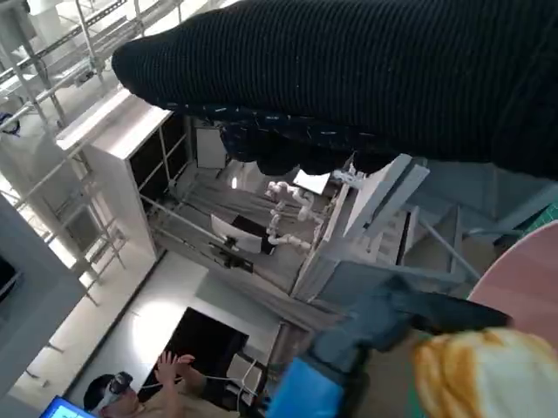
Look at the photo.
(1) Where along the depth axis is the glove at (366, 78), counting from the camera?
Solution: Approx. 7.5 cm.
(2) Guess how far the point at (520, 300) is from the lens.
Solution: Approx. 27.2 cm.
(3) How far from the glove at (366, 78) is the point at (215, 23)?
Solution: Approx. 3.9 cm.
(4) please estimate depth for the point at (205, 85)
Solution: Approx. 8.6 cm.
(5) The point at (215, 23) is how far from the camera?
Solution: Approx. 8.4 cm.
